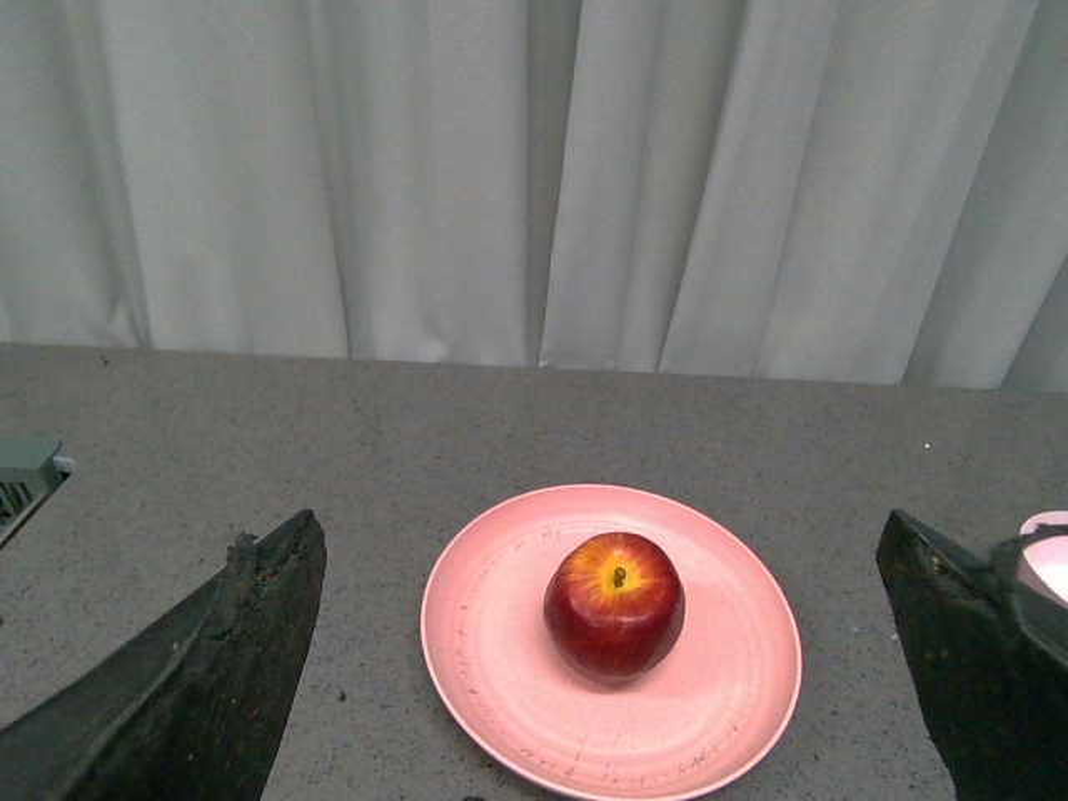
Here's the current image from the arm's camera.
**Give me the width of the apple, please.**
Approx. 7.7 cm

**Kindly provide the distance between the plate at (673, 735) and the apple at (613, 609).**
Approx. 8.3 cm

